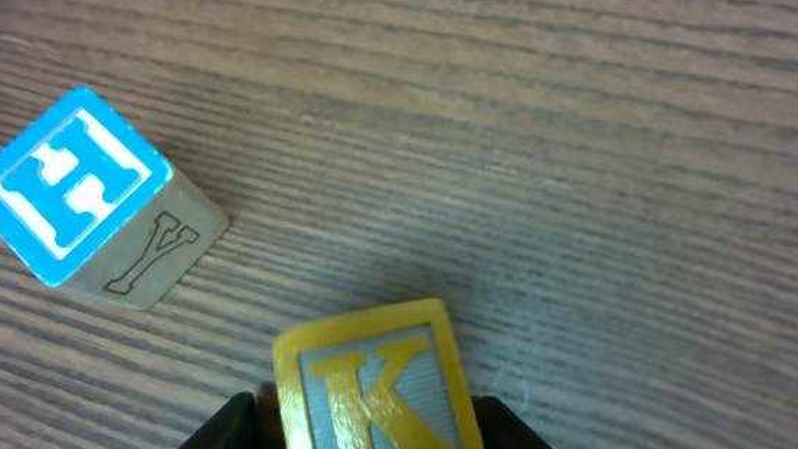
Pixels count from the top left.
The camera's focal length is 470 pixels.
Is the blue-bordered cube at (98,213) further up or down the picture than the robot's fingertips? up
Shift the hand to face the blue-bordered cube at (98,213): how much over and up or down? left 5.1 cm, up 4.2 cm
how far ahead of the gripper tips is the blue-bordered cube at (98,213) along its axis 0.7 cm
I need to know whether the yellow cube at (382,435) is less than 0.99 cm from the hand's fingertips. no
